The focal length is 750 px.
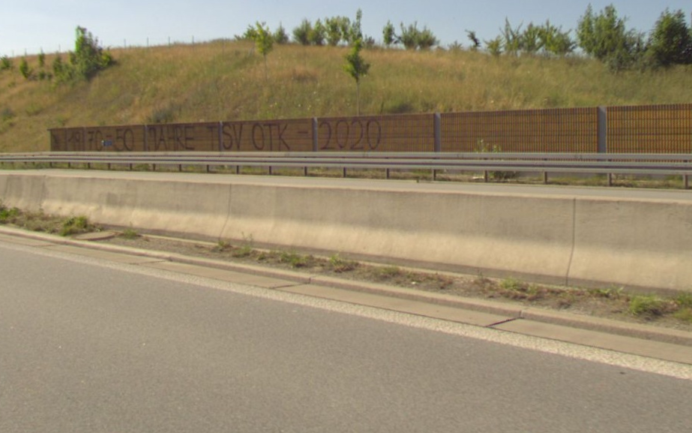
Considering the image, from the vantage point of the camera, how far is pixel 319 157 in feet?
98.5

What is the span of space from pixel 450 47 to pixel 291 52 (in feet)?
42.3

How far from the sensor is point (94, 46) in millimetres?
67088

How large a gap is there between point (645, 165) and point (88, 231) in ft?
47.4

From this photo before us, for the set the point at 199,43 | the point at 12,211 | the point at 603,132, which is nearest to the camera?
the point at 12,211

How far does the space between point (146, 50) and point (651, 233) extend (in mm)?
65488

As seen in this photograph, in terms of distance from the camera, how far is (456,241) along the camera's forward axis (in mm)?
7969

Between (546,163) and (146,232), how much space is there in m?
13.7

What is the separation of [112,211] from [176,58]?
5068 centimetres

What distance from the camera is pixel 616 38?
44.9m

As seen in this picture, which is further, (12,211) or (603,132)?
(603,132)

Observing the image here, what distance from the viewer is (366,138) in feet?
93.1

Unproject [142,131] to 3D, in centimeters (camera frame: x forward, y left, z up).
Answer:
(3814, 1038, 422)

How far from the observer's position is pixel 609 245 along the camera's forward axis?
22.5 feet

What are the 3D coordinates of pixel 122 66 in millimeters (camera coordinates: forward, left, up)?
(64427, 19466, 12710)

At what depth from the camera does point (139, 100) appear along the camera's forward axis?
175 ft

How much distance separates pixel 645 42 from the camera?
4349 cm

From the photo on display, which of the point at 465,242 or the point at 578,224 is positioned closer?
the point at 578,224

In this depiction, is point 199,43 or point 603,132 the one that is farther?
point 199,43

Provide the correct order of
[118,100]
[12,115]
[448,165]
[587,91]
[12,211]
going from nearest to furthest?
[12,211] < [448,165] < [587,91] < [118,100] < [12,115]

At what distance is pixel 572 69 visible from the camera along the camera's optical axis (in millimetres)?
39972

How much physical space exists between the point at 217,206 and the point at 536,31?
4379cm

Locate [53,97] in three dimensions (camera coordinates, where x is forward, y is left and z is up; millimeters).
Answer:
(64049, 25206, 9910)
